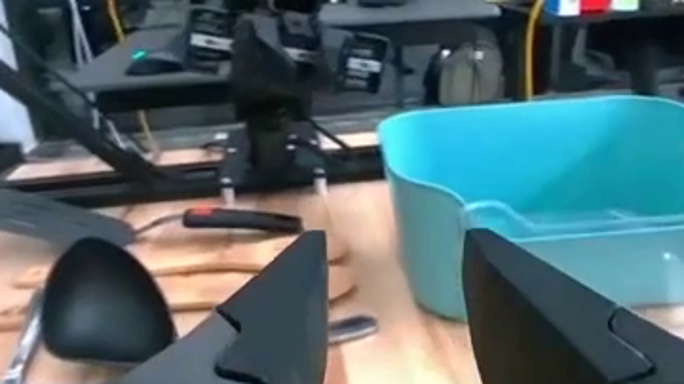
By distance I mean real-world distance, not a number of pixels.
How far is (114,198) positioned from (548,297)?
0.703 metres

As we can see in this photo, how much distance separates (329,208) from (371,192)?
59 mm

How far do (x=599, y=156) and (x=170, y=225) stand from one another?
44.2 cm

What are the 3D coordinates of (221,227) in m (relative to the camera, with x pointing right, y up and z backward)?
(-0.121, -0.034, -0.626)

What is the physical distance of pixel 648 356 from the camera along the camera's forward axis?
64mm

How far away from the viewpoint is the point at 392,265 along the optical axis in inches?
21.95

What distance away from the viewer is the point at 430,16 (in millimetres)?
1070

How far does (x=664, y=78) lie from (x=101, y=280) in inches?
129.93

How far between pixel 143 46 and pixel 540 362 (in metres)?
1.293

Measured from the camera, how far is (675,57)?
2952 mm

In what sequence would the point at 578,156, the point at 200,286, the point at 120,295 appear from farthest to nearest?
1. the point at 578,156
2. the point at 200,286
3. the point at 120,295

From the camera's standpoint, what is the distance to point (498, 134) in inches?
22.98

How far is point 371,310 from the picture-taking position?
19.50 inches

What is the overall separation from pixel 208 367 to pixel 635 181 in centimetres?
60.1

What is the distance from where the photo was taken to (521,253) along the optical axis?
95mm

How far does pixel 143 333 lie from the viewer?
426 mm

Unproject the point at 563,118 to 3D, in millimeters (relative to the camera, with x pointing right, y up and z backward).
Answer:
(211, 70, -581)

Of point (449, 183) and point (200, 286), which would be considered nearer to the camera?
point (200, 286)

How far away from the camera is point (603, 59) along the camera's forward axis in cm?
322.0

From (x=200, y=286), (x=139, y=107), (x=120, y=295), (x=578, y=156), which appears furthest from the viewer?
(x=139, y=107)

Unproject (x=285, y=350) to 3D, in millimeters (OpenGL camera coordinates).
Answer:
(-6, -17, -67)

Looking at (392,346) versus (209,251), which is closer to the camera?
(392,346)

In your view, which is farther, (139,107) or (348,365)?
(139,107)
